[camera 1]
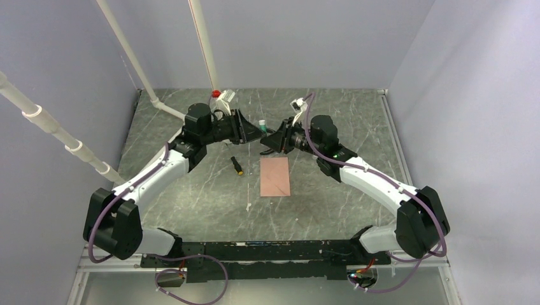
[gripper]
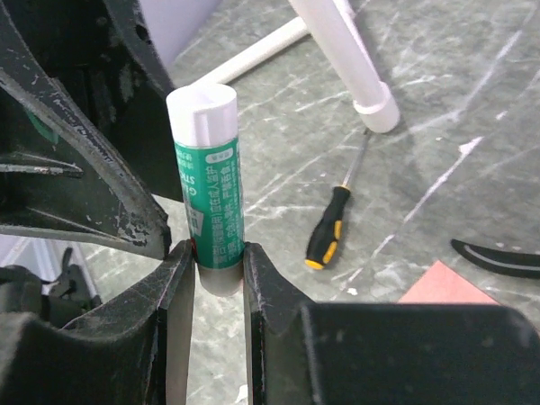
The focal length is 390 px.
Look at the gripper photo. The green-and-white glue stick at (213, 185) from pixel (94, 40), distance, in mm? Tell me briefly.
Around 87 mm, point to point.
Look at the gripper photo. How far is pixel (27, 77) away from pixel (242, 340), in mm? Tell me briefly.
approx 340 mm
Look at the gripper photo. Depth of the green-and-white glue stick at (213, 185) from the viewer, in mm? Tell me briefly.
Roughly 116 mm.
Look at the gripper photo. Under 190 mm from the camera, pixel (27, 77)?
Yes.
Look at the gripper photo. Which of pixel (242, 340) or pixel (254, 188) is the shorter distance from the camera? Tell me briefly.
The closer one is pixel (242, 340).
